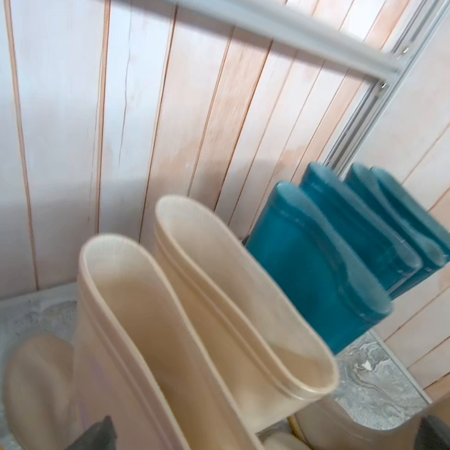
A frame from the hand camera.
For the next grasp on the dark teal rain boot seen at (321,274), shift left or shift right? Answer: right
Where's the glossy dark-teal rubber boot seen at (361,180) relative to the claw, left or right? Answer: right
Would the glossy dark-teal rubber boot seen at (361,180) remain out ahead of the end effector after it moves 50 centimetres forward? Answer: no
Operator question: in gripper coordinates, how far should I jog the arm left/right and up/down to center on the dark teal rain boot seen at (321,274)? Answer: 5 centimetres right, then 6 centimetres down
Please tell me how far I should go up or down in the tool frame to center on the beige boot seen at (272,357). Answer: 4 centimetres down
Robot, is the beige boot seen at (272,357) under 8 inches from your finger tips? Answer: yes
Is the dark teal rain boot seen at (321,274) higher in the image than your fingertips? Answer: yes
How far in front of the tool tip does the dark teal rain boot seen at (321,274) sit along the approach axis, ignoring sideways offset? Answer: 18 centimetres
